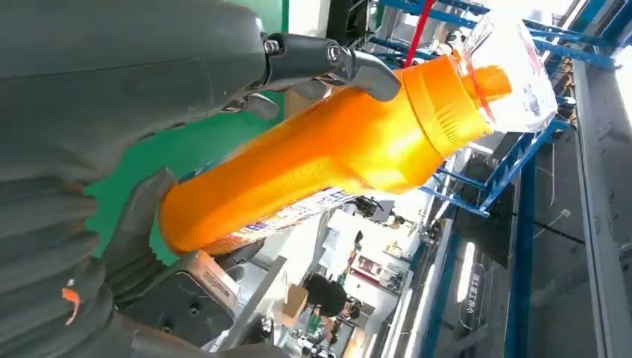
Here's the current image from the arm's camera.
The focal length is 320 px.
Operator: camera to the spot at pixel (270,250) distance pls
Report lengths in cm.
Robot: 132.0 centimeters.
